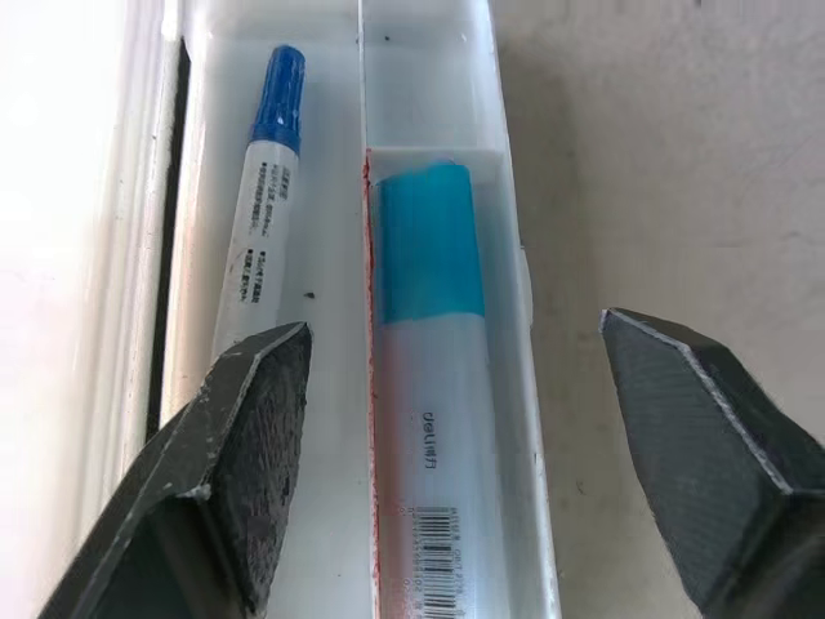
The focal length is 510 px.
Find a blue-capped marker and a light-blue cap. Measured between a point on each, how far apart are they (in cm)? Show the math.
Blue-capped marker: pixel (253, 276), depth: about 11.9 cm
Light-blue cap: pixel (428, 248), depth: about 11.6 cm
Gap in the image plane: about 4.2 cm
Depth gap = 11.9 - 11.6 = 0.3 cm
Total distance = sqrt(gap in the image plane^2 + depth gap^2) = sqrt(4.2^2 + 0.3^2) = 4.2 cm
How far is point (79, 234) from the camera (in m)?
0.120
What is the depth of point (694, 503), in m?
0.072
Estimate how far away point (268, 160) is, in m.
0.129
